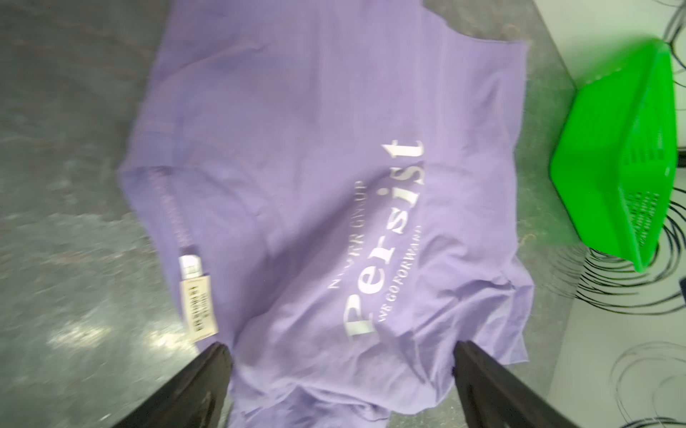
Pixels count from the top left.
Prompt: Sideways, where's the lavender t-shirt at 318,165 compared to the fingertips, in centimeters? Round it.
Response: Close to 2 cm to the left.

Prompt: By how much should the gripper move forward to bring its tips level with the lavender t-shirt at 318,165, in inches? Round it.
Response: Something like 6 in.

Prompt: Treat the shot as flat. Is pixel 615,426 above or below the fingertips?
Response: In the shot, pixel 615,426 is below the fingertips.

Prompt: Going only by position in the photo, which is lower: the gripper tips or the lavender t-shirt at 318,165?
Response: In the photo, the gripper tips appear lower than the lavender t-shirt at 318,165.

